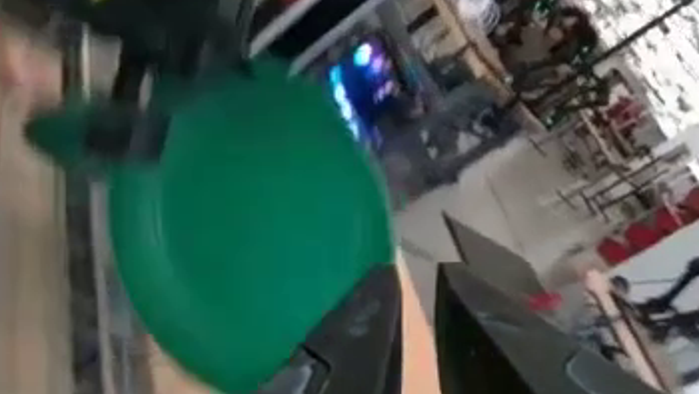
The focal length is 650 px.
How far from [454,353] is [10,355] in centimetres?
60.0

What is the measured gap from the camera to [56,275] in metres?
0.676

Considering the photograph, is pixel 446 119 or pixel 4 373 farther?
pixel 446 119

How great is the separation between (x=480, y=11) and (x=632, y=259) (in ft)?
8.412

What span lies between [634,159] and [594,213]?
1.737 ft

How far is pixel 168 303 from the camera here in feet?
1.344

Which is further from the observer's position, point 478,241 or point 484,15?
point 478,241

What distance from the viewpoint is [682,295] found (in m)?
3.063

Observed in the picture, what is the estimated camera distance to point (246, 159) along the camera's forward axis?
0.442m

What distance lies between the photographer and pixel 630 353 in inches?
109.87

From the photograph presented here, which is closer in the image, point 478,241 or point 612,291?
point 612,291

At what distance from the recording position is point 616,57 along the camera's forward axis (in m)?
3.700

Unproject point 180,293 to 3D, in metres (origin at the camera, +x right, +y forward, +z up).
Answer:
(-0.107, 0.416, -0.061)

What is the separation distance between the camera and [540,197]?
210.94 inches

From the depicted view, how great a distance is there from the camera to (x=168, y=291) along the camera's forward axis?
0.411 metres

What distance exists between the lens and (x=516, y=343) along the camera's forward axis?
0.078m

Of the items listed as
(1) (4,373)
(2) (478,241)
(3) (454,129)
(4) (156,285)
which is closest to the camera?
(4) (156,285)

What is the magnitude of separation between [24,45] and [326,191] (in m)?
0.602

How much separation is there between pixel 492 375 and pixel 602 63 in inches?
155.18

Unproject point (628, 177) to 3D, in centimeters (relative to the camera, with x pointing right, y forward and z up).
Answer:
(221.9, 514.0, 16.2)

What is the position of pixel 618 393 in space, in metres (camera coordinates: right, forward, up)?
(0.027, 0.066, -0.020)

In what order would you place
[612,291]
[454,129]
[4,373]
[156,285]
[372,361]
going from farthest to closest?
[454,129], [612,291], [4,373], [156,285], [372,361]

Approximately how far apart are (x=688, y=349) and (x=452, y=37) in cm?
191.9
